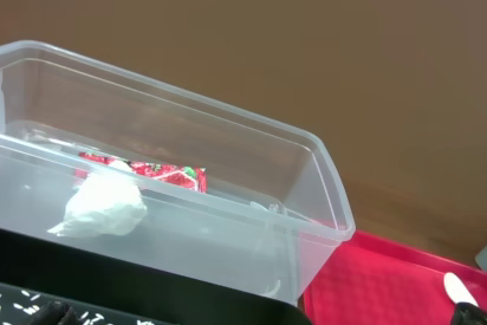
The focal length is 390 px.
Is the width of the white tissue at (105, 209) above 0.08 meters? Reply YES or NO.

NO.

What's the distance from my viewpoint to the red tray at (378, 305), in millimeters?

385 millimeters.

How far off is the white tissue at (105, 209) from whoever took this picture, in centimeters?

25.7 centimeters.

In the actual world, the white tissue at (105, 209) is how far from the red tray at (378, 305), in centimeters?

27.6 centimeters.

